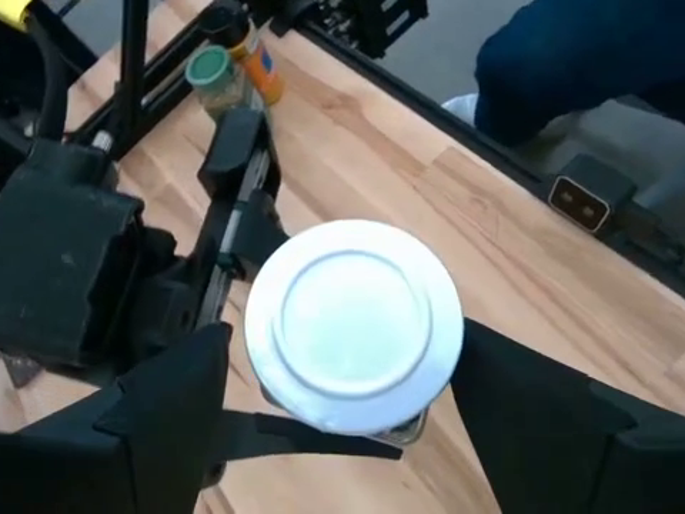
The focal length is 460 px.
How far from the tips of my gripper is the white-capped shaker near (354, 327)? About 2.0 centimeters from the white-capped shaker near (354, 327).
